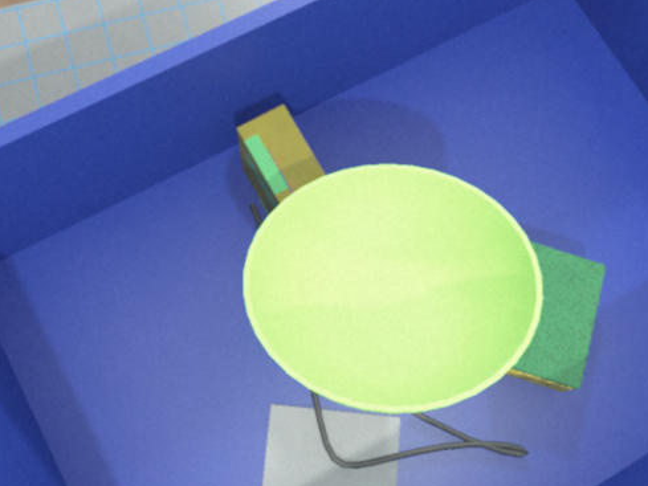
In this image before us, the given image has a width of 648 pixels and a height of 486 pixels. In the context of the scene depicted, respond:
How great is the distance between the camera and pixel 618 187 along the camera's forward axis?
638mm

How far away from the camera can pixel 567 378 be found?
1.823ft

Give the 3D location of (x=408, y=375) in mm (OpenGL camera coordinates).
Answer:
(52, -81, -453)

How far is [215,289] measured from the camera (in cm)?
58.4

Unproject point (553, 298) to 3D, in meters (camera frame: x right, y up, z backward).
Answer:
(0.175, -0.043, -0.571)

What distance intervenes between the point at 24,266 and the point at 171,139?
6.33 inches

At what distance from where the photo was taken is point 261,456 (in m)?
0.554

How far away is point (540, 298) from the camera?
425mm

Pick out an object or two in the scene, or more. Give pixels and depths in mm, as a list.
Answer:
- bowl (392, 289): 492 mm

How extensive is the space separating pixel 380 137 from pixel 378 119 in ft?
0.052

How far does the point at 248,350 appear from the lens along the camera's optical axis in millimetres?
574

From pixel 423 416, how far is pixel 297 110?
0.269 meters

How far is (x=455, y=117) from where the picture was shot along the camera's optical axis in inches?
25.27

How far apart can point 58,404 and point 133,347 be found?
0.226ft

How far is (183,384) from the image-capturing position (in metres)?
0.562
